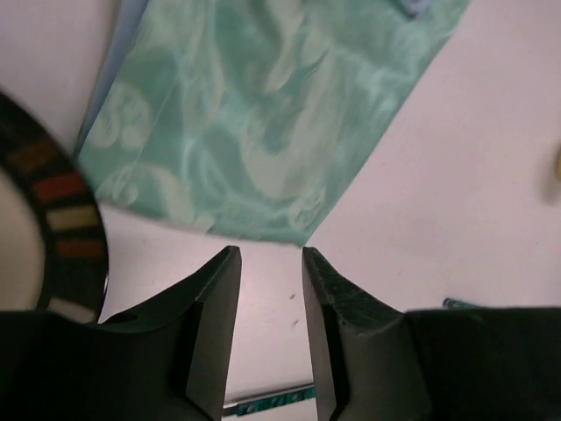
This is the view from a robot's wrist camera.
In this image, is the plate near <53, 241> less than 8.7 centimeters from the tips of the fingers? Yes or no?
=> no
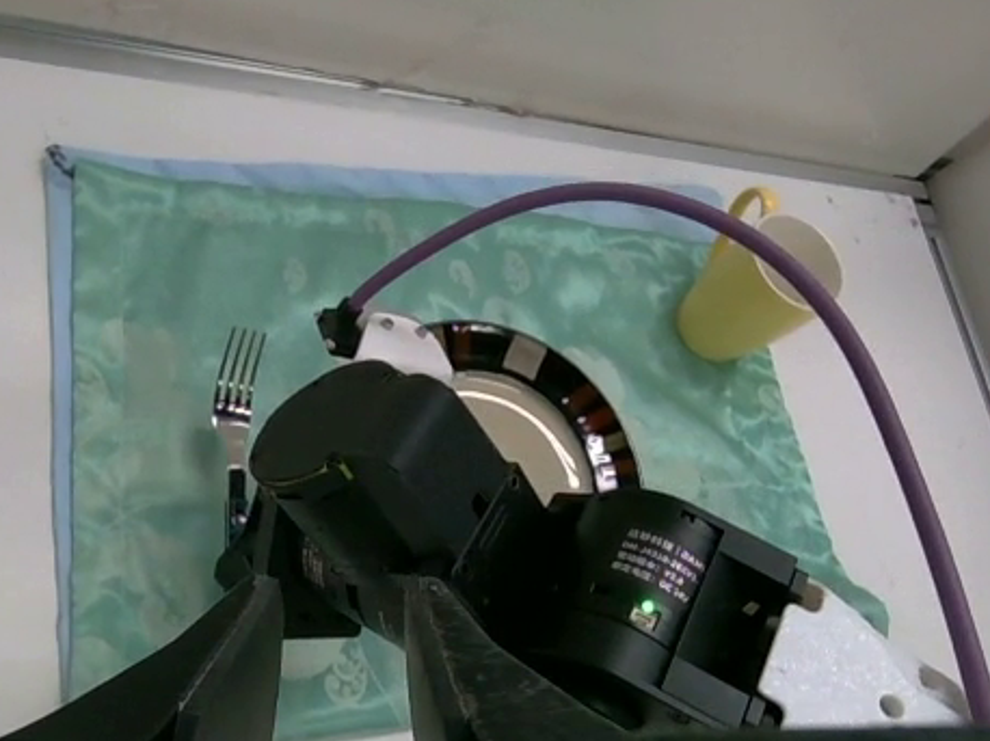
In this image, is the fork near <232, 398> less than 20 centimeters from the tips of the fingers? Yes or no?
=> no
